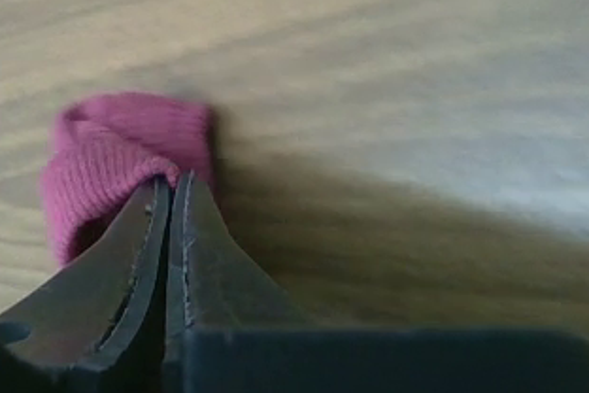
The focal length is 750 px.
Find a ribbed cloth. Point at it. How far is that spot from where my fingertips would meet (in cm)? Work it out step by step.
Where the fingertips would meet: at (175, 192), depth: about 14.9 cm
Ribbed cloth: at (116, 138), depth: about 16.2 cm
Ahead = object depth - fingertip depth = 16.2 - 14.9 = 1.3 cm
Right of the fingertips: about -1.3 cm
Down from the fingertips: about -1.0 cm
Straight-line distance = sqrt(ahead^2 + right^2 + down^2) = sqrt(1.3^2 + (-1.3)^2 + (-1.0)^2) = 2.1 cm
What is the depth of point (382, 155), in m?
0.134
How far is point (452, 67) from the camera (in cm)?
12.4
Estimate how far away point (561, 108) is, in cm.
11.0
